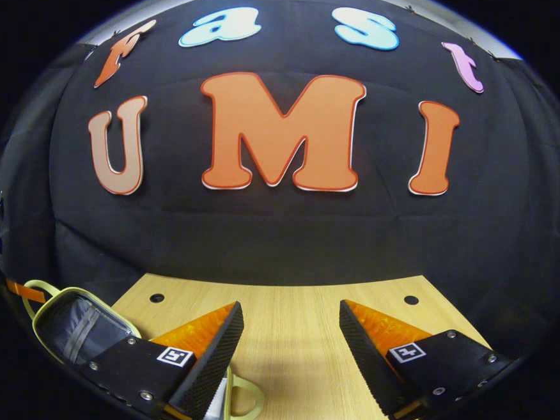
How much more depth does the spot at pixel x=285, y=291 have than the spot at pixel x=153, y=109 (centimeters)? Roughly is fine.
About 26 cm.
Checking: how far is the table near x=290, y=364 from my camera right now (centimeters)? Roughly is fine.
The table near x=290, y=364 sits about 35 cm away.
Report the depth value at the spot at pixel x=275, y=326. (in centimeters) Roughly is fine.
Close to 48 cm.
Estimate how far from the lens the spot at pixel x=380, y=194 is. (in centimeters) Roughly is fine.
About 49 cm.
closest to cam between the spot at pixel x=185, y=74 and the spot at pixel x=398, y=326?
That's the spot at pixel x=398, y=326.
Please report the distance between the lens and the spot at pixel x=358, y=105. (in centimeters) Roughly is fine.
It's about 39 cm away.
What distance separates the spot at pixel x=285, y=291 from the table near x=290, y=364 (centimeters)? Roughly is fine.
Estimated: 30 cm.
